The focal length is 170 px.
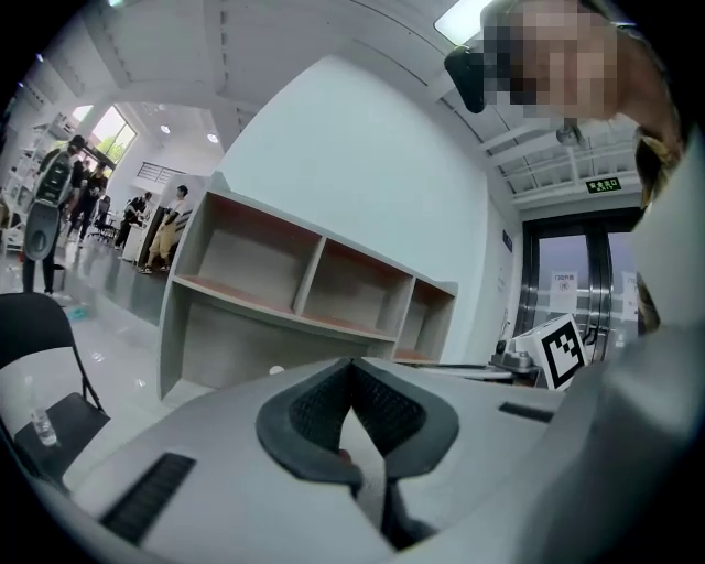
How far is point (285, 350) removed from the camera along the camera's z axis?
487 millimetres

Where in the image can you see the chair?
(33,332)

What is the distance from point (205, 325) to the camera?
0.39 metres

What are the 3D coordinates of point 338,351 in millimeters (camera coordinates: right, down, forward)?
(-43, 261, 555)

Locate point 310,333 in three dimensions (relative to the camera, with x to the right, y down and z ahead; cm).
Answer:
(-13.3, 18.0, 51.7)

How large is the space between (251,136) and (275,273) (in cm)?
50.0

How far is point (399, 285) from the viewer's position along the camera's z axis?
56.6 cm

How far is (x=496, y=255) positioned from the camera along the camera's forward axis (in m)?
1.15

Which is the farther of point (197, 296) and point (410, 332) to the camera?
point (410, 332)

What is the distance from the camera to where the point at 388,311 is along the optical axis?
57.5cm

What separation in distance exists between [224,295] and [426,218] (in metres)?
0.84

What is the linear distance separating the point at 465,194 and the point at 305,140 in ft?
3.30

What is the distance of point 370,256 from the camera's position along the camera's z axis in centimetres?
45.9

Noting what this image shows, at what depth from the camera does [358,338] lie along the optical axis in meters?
0.57

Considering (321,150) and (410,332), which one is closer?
(321,150)

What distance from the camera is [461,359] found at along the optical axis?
899 millimetres

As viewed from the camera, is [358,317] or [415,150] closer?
[358,317]

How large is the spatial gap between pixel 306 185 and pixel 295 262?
0.871ft
